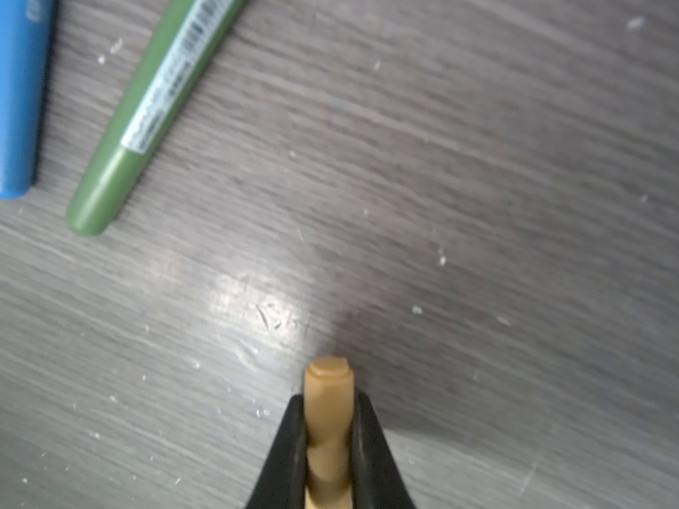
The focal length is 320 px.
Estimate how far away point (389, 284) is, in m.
0.09
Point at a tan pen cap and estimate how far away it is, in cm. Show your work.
Position in the image: (328, 384)
Edge pixels: (307, 434), (349, 434)
Apparent size = 349 - 307 = 42 px
Physical size ~ 1.0 cm
Distance = focal length * physical size / apparent size = 320 * 1.0 / 42 = 7.6 cm
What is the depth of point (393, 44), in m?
0.07
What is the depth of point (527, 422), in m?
0.09
